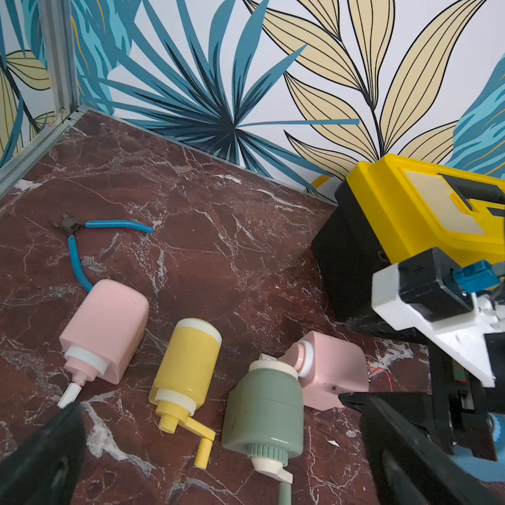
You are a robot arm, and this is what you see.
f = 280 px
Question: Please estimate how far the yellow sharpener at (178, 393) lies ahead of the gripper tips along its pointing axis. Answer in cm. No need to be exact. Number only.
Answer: 9

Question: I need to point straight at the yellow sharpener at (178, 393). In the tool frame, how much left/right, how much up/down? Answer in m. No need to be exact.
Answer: left 0.04 and down 0.11

